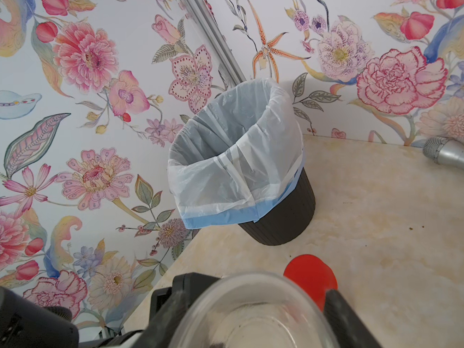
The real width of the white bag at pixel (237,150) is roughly 23 cm.
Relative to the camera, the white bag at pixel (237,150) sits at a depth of 34 cm.
